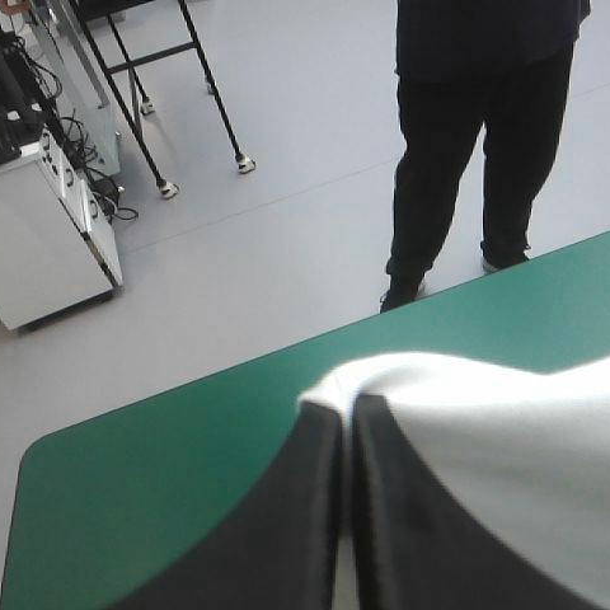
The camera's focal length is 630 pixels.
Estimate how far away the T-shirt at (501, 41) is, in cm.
138.6
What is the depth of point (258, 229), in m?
2.597
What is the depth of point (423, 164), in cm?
157.3
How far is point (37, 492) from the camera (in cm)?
74.8
